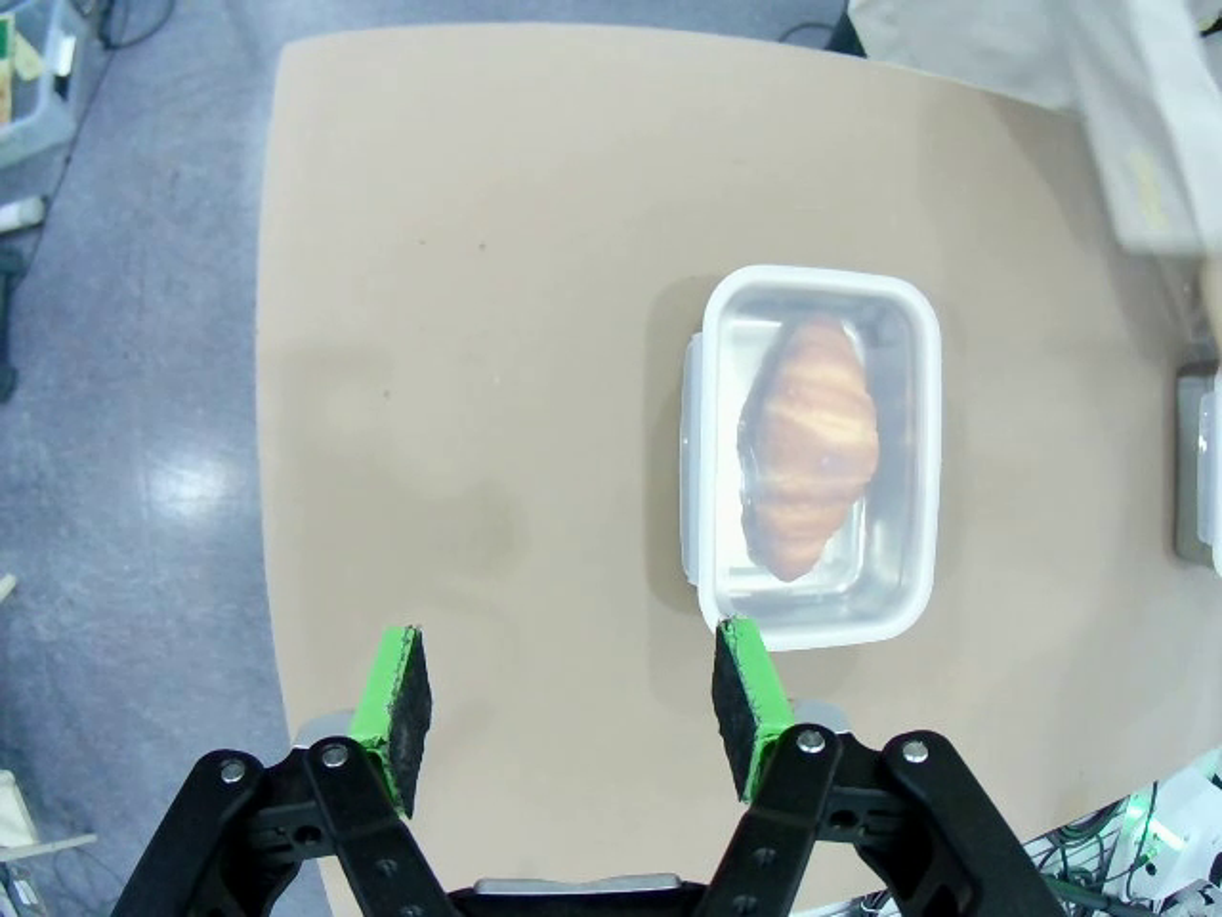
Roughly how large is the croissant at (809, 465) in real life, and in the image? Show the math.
Actual size: about 13.6 cm
Opposite edges: (803, 324), (814, 564)
Size in the image = sqrt((814 - 803)^2 + (564 - 324)^2) = 240 px
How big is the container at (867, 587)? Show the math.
Actual size: about 21.3 cm
Opposite edges: (810, 268), (810, 646)
Size in the image = 646 - 268 = 378 px
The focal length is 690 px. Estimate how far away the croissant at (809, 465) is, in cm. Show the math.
Depth = focal length * actual size / size in the image = 690 * 13.6 / 240 = 39.1 cm
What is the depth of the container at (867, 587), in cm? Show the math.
Depth = focal length * actual size / size in the image = 690 * 21.3 / 378 = 38.9 cm
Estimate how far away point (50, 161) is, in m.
1.050
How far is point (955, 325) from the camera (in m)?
0.400
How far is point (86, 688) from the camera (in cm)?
114.2
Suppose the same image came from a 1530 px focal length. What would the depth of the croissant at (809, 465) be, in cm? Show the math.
Depth = focal length * actual size / size in the image = 1530 * 13.6 / 240 = 86.7 cm
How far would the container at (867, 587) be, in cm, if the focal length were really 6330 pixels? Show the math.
Depth = focal length * actual size / size in the image = 6330 * 21.3 / 378 = 356.7 cm
